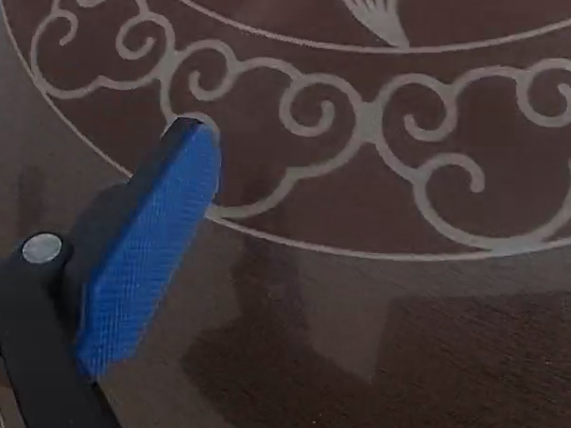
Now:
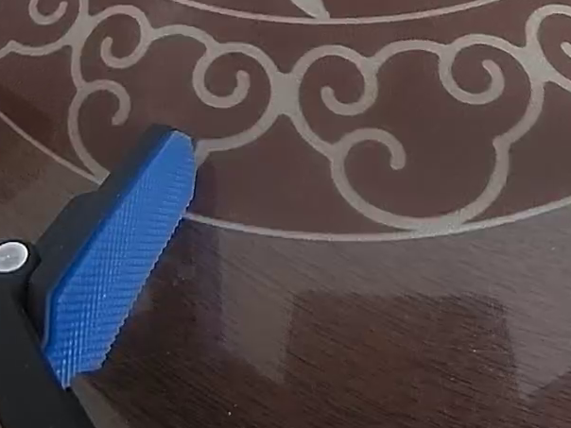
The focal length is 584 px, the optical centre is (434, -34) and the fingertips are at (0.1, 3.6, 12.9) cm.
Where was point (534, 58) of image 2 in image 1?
out of view
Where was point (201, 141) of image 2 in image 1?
[289, 169]
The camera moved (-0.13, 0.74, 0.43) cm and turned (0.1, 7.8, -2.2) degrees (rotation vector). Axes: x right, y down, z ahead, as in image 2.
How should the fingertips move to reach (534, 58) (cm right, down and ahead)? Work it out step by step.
In image 1: out of view, so can't triangulate
Estimated depth ≈ 13.4 cm
Right of the camera = (x − centre x) × depth ÷ focal length = (534 − 434) × 13.4 ÷ 584 = 2.3 cm
Down from the camera = (y − centre y) × depth ÷ focal length = (58 − (-34)) × 13.4 ÷ 584 = 2.1 cm
From the fingertips = (right, down, depth) − fingertips = (2.3, 2.1, 13.4) − (0.1, 3.6, 12.9) = (2.2, -1.5, 0.5) cm
Would closing now pinch that exact spot? maybe
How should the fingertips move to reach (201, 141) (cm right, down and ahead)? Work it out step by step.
In image 1: (289, 169)
Lens distortion: large, but it has little effect on this depth
Corrected for the turn = (289, 169) rotated by (-0.1, -7.8, 2.2) degrees = (193, 172)
Parallax in y = 172 − 141 = 31 px
Pixels from centre = 172 − (-34) = 206 px
Depth = (focal length × move down − pixels from centre × move ahead) ÷ parallax = (584 × 0.74 − 206 × 0.43) ÷ 31 = (432.16 − 88.58) ÷ 31 = 343.58 ÷ 31 = 11.1 cm
Right of the camera ≈ -4.9 cm
Down from the camera ≈ 3.7 cm
From the fingertips = (right, down, depth) − fingertips = (-4.9, 3.7, 11.1) − (0.1, 3.6, 12.9) = (-5.0, 0.1, -1.8) cm
Would closing now pinch that exact spot? maybe
